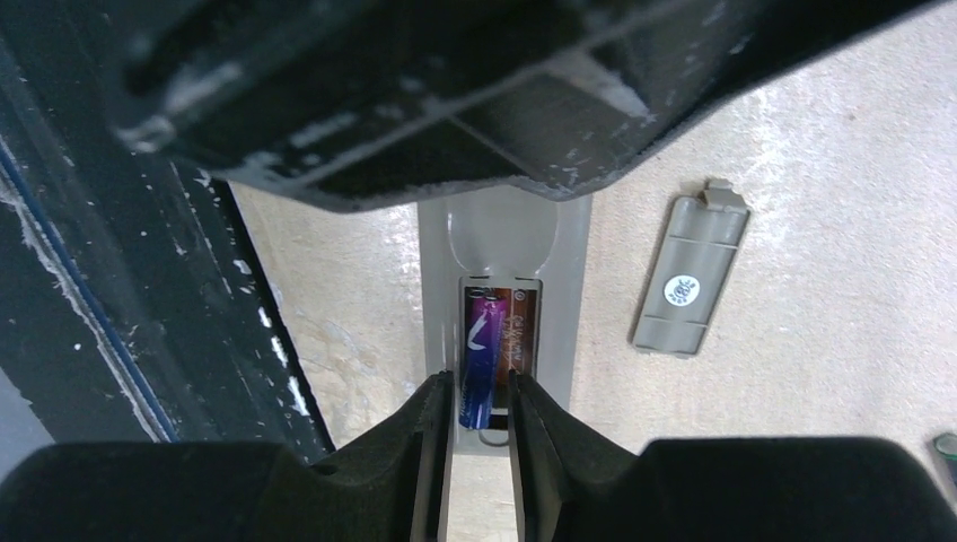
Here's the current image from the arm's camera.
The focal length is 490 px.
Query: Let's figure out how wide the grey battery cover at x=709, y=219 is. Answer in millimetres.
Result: About 25 millimetres.
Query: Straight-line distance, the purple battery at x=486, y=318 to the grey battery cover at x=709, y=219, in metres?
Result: About 0.07 metres.
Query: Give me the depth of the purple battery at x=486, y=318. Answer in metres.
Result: About 0.14 metres.
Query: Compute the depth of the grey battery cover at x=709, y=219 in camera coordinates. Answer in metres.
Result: About 0.15 metres.
